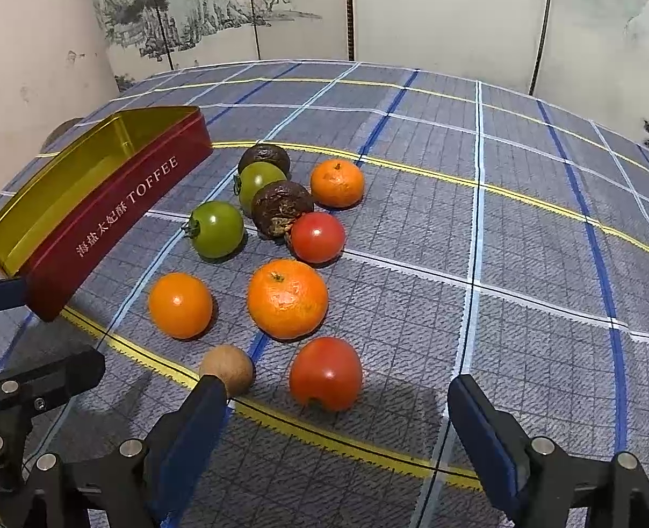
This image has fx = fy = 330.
In camera coordinates, the spot at (322,402) has a depth of 0.127 m.
The distance between the camera and the spot at (195,268) comes out to 0.208 m.
Seen from the camera, of the spot at (606,347) and the spot at (405,75) the further one is the spot at (405,75).
The estimated depth of the spot at (123,342) from the camera is 0.173 m.
The distance between the lens and the spot at (428,518) is 0.104 m.
By my estimate, the spot at (564,162) is 0.281 m from the camera.
As the crow flies, the spot at (195,268) to the spot at (564,162) is 0.375 m.
As the crow flies, the spot at (322,402) to the spot at (428,518) is 0.071 m.
